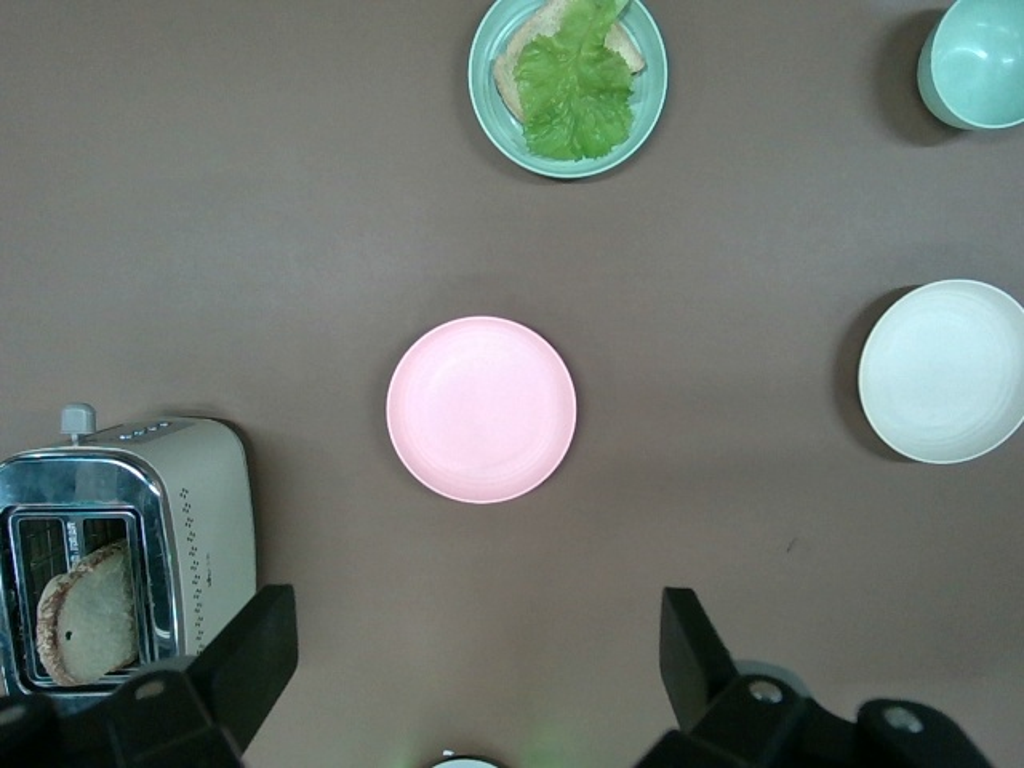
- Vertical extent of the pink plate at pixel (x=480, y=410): 2 cm
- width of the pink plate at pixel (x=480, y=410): 20 cm
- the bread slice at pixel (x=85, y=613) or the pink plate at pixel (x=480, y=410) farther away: The pink plate
